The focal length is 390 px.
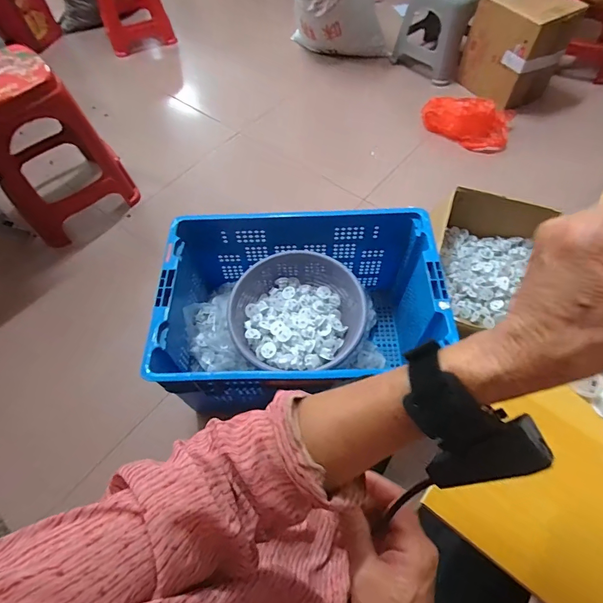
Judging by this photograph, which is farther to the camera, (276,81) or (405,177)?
(276,81)

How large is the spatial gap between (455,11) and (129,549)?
6.098 ft

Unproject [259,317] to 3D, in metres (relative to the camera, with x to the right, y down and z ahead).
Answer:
(-0.094, 0.035, 0.860)

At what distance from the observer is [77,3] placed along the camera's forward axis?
1873 millimetres

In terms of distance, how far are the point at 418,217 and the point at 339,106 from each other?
3.007 ft

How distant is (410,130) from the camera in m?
1.488

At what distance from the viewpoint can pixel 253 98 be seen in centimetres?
164.4

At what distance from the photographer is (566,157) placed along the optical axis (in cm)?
141.6

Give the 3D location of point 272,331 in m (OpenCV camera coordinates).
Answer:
(-0.061, 0.062, 0.817)

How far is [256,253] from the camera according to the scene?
98.2 cm

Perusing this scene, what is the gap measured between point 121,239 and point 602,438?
1333 millimetres

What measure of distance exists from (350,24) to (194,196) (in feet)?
3.397

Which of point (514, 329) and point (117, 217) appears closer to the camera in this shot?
point (514, 329)

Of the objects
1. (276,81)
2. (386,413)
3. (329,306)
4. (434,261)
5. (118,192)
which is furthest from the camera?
(276,81)

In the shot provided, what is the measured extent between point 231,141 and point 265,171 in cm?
18.7

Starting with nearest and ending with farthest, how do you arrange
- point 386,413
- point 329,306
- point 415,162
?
point 386,413 → point 329,306 → point 415,162

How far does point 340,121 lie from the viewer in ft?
4.960

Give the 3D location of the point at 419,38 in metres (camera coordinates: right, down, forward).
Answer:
(0.545, -1.219, 1.805)

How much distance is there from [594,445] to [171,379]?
1.979ft

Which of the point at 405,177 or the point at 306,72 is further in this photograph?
the point at 306,72

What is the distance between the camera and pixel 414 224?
2.903 feet

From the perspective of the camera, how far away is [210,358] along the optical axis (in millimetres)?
857

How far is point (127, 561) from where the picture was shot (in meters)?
0.205
